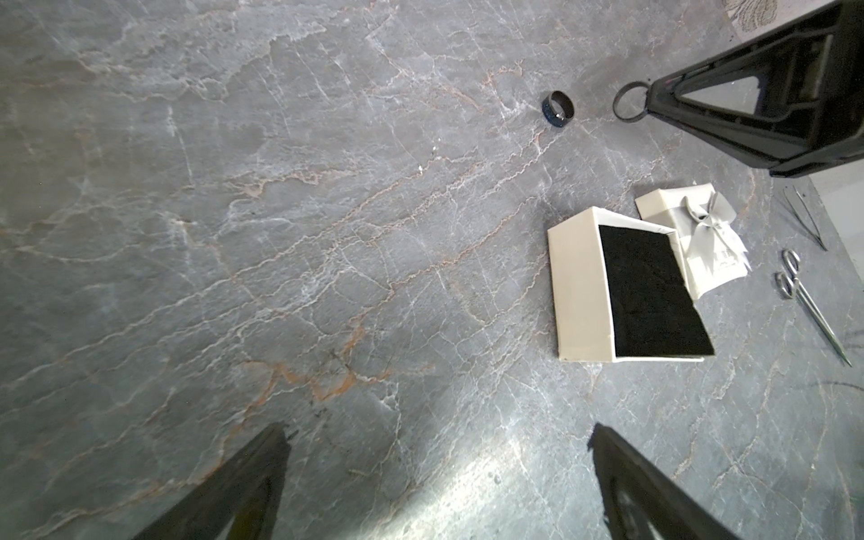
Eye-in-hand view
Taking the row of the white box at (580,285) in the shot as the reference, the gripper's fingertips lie below it.
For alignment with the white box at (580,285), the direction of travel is right.
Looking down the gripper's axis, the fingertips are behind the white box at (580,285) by 7.2 centimeters.
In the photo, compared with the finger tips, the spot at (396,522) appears lower.
